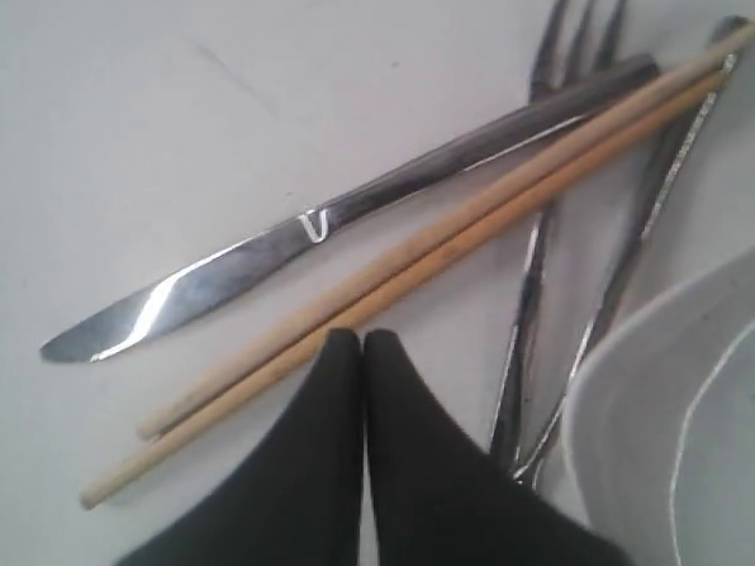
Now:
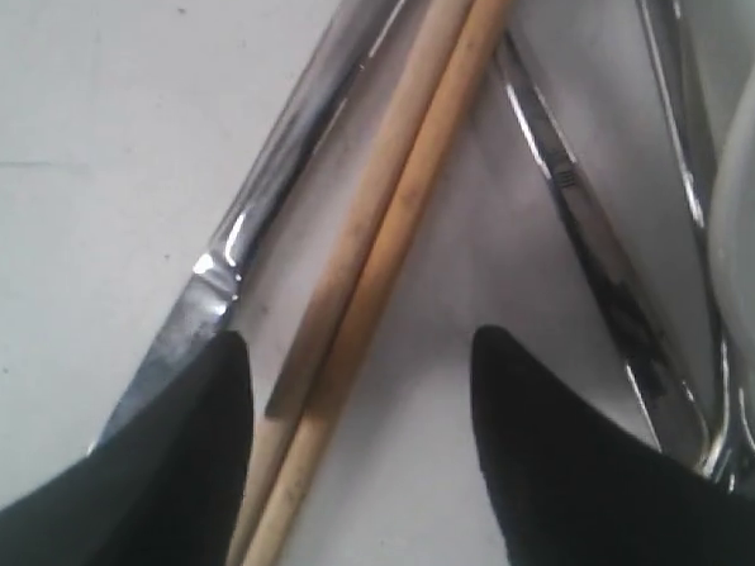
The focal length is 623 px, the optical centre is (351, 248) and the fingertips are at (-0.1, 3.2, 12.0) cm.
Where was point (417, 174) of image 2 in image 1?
[460, 244]
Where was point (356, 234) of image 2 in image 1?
[408, 253]
